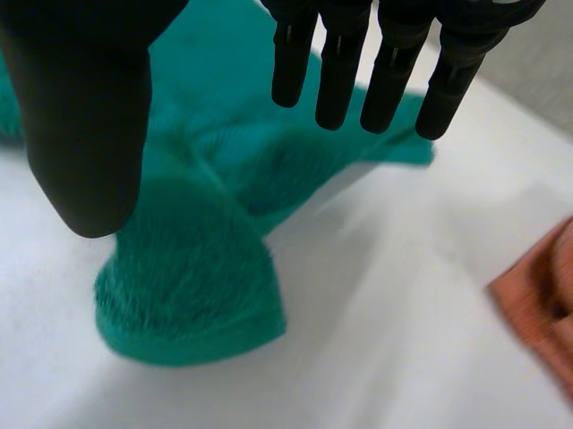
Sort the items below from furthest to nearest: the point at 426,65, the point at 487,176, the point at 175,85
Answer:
1. the point at 426,65
2. the point at 487,176
3. the point at 175,85

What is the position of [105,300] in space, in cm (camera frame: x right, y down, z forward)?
(-8.0, 4.0, 15.8)

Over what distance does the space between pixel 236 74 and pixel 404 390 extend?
0.867ft

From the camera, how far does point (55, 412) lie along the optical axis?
13.5cm

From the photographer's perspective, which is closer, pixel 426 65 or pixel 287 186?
pixel 287 186

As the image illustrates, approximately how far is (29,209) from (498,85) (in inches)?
23.31

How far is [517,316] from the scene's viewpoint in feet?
0.747

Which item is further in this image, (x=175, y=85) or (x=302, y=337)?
(x=175, y=85)

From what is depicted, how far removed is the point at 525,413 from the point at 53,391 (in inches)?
9.66

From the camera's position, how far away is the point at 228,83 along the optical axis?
29.3 centimetres

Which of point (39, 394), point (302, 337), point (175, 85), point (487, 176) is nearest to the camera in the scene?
point (39, 394)

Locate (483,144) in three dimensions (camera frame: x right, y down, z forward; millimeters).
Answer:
(225, -76, 393)

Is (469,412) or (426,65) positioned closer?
(469,412)

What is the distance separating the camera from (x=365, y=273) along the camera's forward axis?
225 mm

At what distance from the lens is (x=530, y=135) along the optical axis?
45.8 cm

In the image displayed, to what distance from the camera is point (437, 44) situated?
0.534m

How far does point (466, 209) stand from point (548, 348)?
4.80 inches

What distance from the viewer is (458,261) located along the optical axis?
0.852 ft

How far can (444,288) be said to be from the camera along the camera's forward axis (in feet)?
0.788

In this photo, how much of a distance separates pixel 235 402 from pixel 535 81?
0.569 metres

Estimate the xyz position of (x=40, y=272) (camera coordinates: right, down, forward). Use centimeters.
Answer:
(-11.3, 2.8, 16.3)

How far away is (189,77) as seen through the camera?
0.921 ft

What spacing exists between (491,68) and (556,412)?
46.9 centimetres
